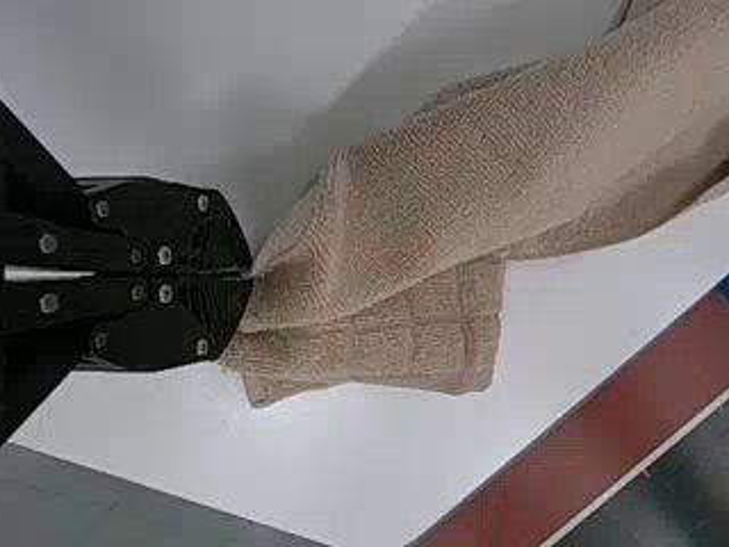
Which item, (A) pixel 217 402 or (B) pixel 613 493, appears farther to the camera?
(B) pixel 613 493

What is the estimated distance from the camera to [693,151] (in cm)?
27.3

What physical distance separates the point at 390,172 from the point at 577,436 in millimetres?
2178

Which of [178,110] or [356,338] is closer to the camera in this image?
[178,110]

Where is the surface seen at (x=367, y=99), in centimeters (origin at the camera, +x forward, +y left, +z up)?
(21.9, -0.2, 7.7)

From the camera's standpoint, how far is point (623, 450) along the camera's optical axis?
7.402 feet

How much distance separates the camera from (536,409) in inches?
14.65

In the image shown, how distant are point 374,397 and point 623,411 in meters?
2.153

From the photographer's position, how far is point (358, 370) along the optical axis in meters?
0.243

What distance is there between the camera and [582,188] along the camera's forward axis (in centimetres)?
20.9

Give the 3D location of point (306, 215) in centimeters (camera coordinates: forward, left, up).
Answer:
(20.1, 2.3, 2.3)

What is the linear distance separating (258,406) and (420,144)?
0.538ft

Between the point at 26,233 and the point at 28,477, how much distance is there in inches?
56.54

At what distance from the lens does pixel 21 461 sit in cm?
123.4

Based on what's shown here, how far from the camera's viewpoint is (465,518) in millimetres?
2062

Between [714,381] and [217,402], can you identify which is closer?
[217,402]

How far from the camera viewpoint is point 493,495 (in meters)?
2.045
